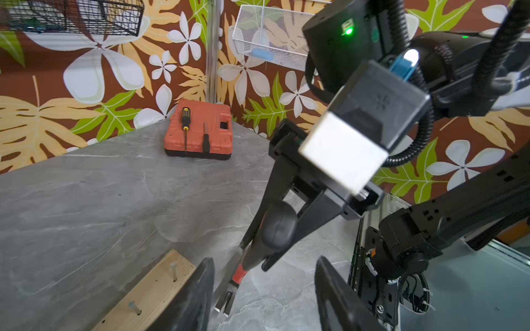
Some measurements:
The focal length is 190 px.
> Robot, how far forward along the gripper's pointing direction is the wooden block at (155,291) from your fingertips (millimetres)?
Looks like 102 millimetres.
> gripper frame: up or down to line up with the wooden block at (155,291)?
Move down.
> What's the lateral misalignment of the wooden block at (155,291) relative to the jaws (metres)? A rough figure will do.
I'd say 0.16 metres left.
